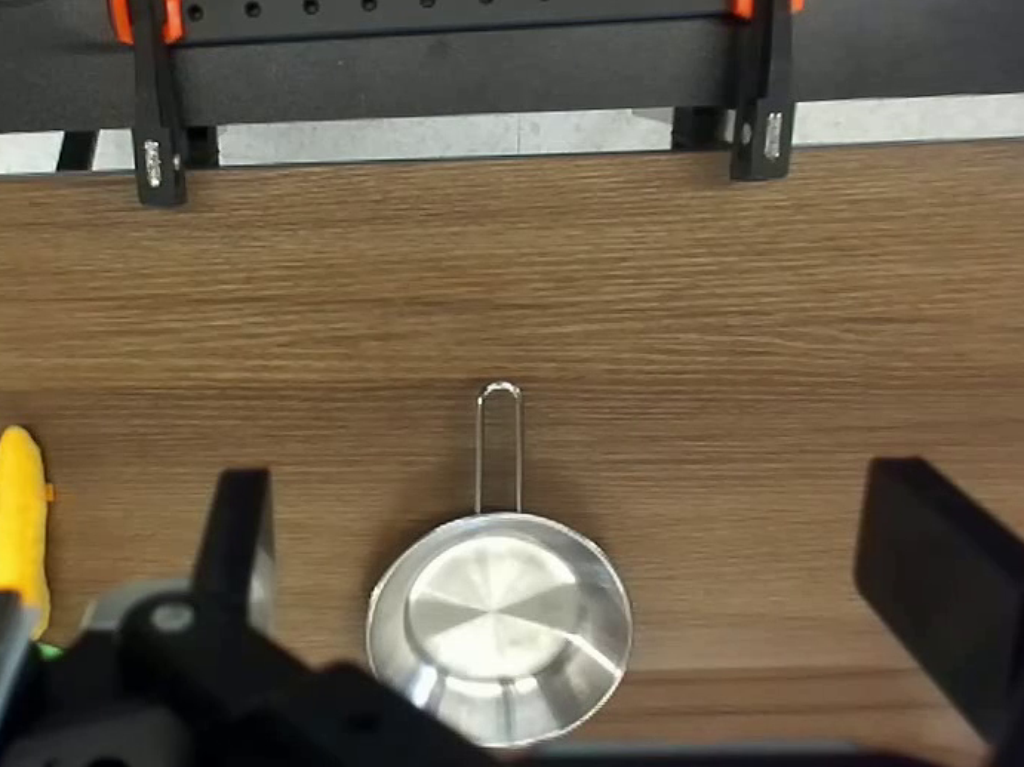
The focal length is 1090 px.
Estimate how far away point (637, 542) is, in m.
0.568
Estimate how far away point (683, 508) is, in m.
0.561
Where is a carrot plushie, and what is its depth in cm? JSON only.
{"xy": [14, 526], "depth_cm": 52.3}
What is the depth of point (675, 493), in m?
0.558
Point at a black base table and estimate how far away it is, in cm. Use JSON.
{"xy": [458, 68], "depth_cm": 47.7}
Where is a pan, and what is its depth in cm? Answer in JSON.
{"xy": [497, 628], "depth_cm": 58.4}
